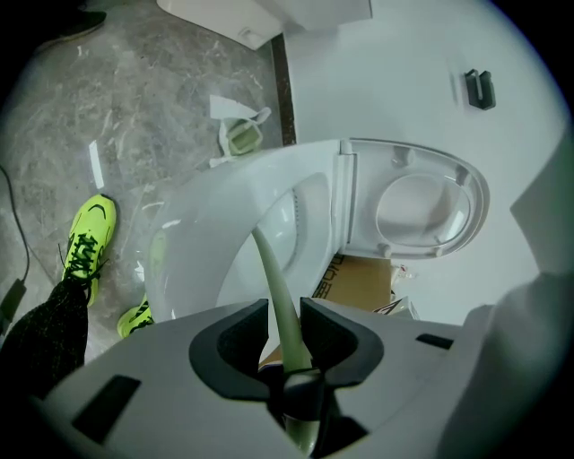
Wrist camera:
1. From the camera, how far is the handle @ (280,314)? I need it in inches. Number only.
4.0
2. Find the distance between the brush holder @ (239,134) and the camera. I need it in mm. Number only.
456
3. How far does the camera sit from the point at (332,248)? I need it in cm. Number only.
45.3
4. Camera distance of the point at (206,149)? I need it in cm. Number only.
41.7
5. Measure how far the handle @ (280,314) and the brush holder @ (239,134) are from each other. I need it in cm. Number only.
61.2
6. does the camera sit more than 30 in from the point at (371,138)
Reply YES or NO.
NO
